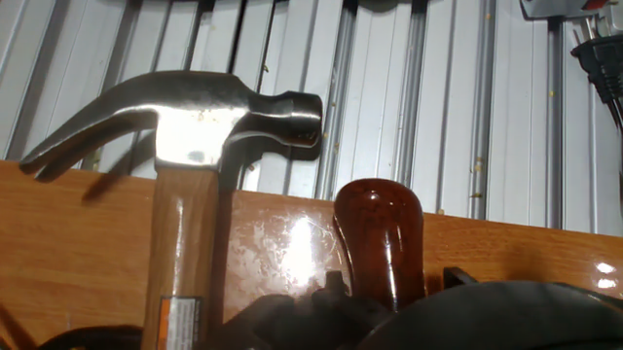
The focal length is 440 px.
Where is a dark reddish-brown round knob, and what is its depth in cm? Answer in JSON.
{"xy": [380, 217], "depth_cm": 20.0}
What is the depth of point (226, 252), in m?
0.246
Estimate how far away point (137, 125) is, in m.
0.204
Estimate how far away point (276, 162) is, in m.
0.263
